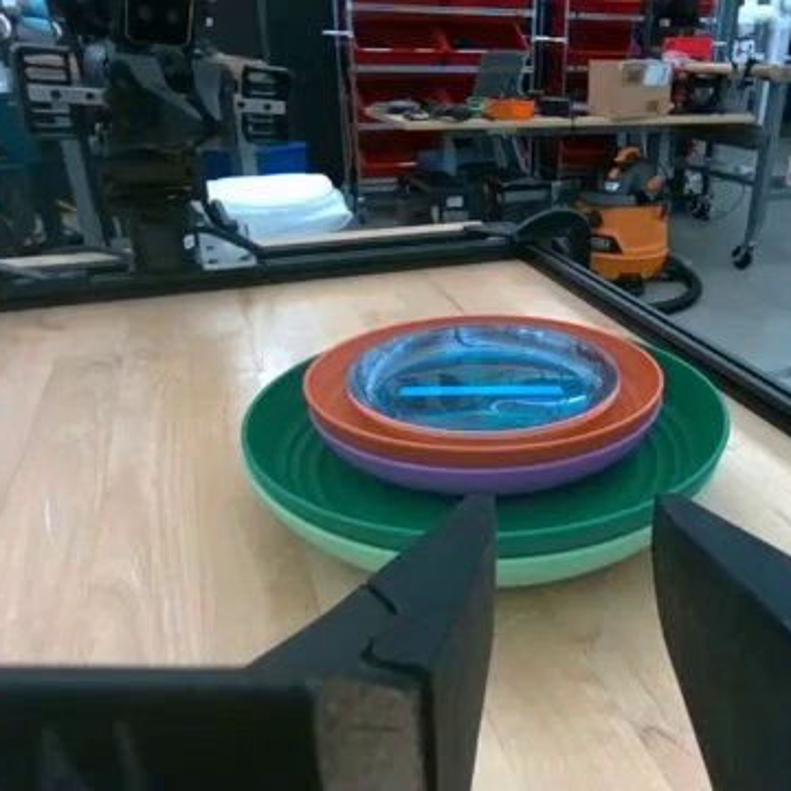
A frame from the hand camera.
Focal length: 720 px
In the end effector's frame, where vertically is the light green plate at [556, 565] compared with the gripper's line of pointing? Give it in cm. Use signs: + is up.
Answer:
-11
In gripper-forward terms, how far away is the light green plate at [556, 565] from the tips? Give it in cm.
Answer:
15
